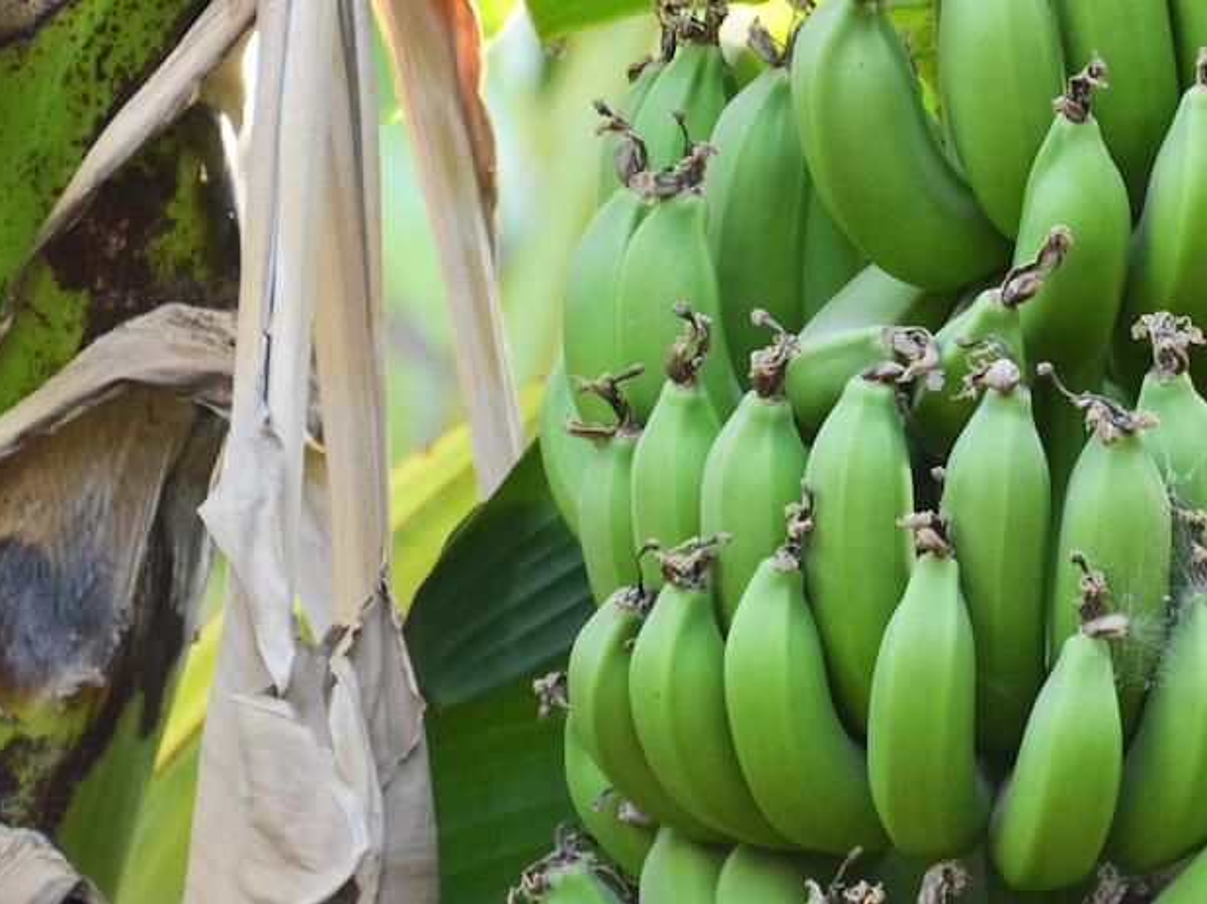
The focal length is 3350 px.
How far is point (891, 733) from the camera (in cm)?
104.3
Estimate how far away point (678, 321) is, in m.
1.128
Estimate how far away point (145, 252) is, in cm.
127.0
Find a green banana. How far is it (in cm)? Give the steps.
Location: (1004, 547)
Endpoints: (995, 362), (1008, 748)
Size in pixels = sqrt((1008 - 995)^2 + (748 - 362)^2) = 386 px
True size ≈ 12.3 cm
Distance = focal length * true size / size in pixels = 3350 * 12.3 / 386 = 106.7 cm
